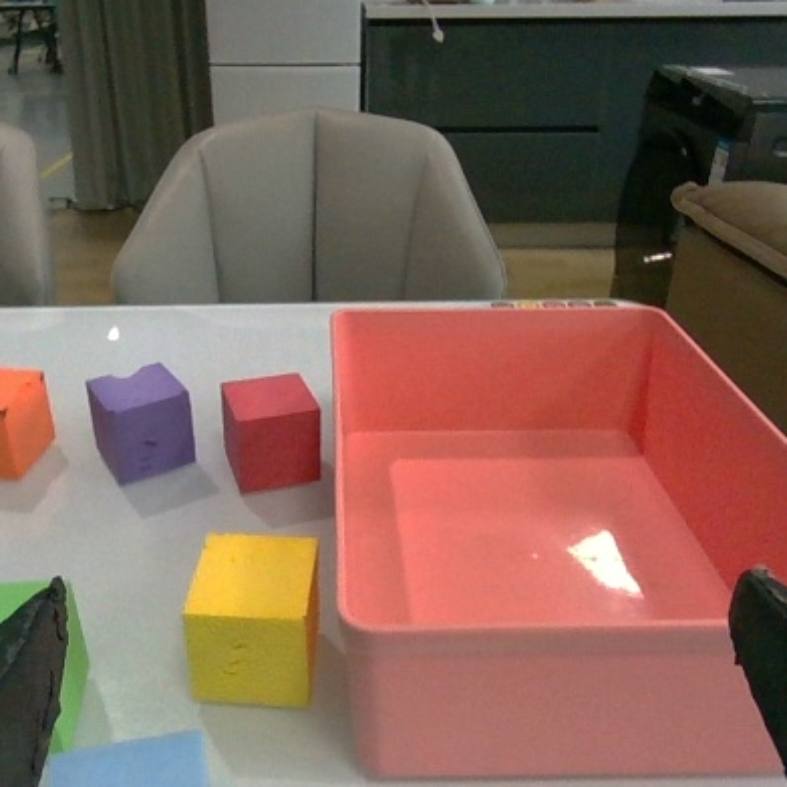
Prompt: Left/right offset of the pink bin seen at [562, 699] with respect to the end effector (cm)? Digits only. Count right as positive.
Response: 10.0

Prompt: In the approach direction, what's the distance between the fingertips and the pink bin (cm)? Digits only.
Response: 15.5

